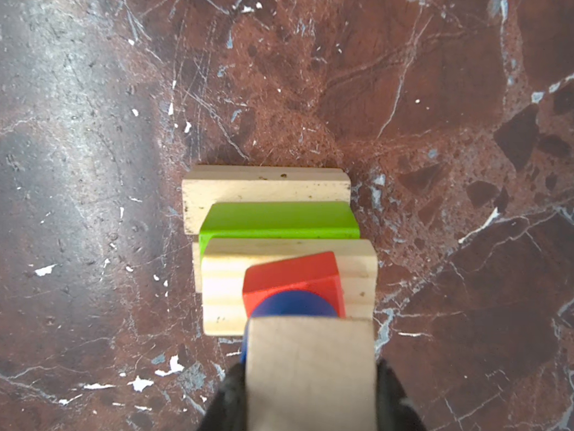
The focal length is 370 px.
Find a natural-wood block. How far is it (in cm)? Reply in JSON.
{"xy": [213, 185], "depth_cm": 16.3}
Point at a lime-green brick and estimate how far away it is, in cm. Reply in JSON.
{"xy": [235, 219], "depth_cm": 14.7}
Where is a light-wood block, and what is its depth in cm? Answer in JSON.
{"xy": [312, 356], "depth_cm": 8.6}
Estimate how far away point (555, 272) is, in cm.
21.6
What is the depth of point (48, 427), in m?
0.23
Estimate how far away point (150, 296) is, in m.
0.21
